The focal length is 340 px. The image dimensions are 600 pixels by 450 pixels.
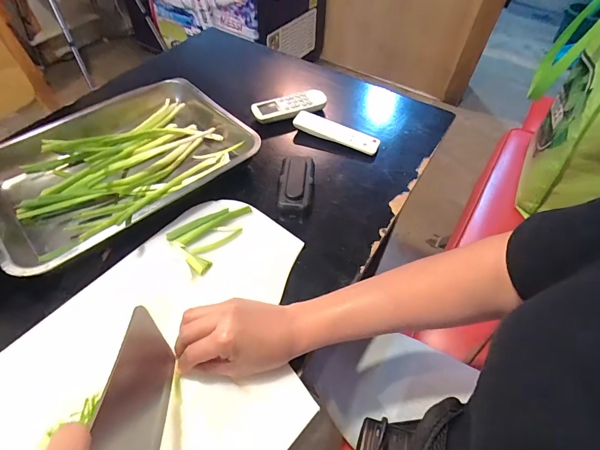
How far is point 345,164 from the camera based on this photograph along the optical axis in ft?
1.782

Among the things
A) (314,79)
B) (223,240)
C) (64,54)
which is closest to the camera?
(223,240)

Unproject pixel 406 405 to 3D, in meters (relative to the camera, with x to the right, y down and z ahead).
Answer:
(0.137, 0.232, 0.436)

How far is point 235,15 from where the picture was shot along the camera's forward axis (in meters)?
1.672

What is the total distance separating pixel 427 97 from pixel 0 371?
220.0 cm

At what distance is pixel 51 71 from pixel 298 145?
2157mm

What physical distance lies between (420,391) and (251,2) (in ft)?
5.692

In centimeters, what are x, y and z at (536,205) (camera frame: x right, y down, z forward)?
(48.1, -3.9, 69.2)

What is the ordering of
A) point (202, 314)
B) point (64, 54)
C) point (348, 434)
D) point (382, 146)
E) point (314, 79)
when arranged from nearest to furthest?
point (202, 314) < point (348, 434) < point (382, 146) < point (314, 79) < point (64, 54)

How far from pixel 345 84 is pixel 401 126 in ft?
0.539

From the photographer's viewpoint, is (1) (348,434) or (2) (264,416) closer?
(2) (264,416)

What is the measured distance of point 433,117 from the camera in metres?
0.608

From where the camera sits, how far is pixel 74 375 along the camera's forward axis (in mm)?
336

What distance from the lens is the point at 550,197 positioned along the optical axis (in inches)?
26.32

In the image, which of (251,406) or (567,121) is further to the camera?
(567,121)

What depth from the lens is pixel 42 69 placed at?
1962mm

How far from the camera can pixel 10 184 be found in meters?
0.495

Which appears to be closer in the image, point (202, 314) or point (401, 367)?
point (202, 314)

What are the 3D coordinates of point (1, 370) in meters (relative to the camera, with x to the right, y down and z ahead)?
(-0.294, 0.143, 0.335)

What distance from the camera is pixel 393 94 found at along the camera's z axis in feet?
2.217

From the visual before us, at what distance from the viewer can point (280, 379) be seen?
33.9cm

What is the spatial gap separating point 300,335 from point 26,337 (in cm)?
28.8

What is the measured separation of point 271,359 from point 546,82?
2.272 ft
